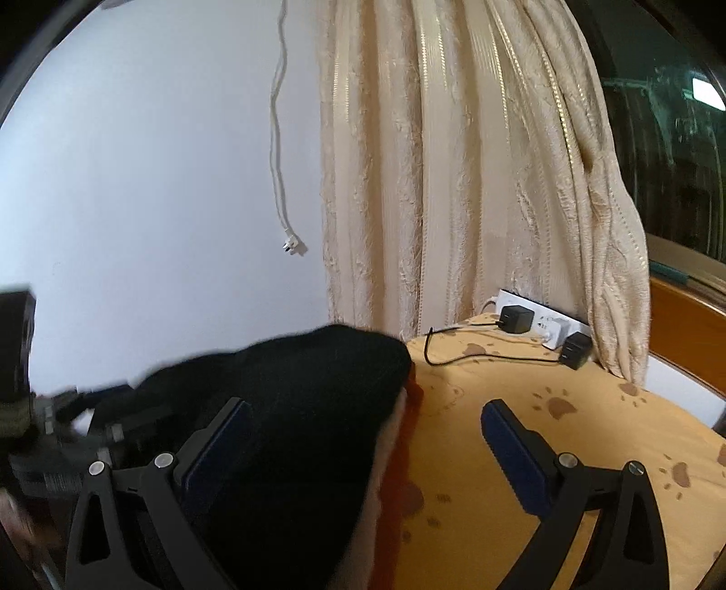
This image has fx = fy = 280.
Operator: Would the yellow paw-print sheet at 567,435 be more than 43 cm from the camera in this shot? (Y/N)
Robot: N
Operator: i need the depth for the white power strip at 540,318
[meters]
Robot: 0.432 m
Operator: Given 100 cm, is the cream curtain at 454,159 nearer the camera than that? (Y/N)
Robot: Y
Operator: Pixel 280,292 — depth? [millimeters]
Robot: 939 mm
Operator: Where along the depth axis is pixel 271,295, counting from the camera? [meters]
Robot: 0.931 m
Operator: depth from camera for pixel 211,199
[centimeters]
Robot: 72.9 cm
